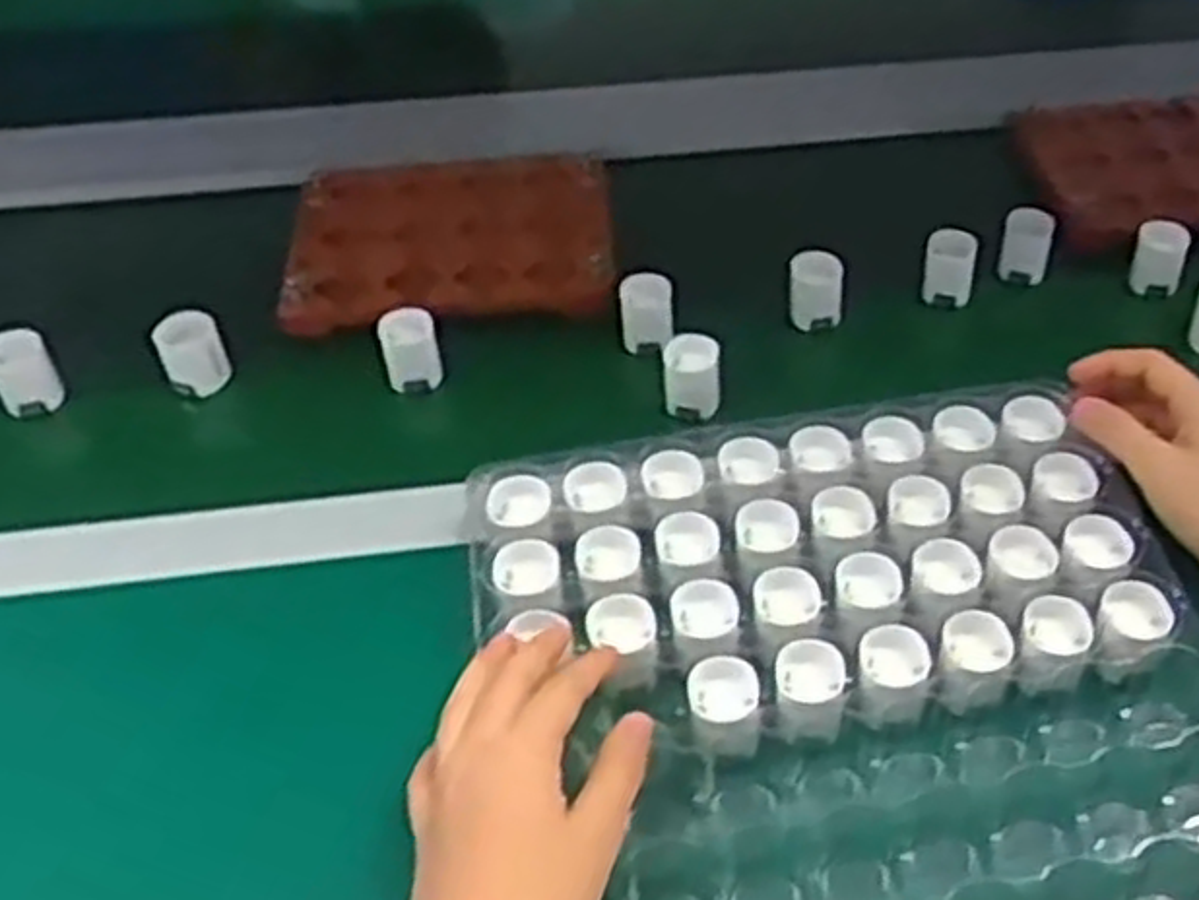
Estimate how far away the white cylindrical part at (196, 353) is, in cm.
70.1
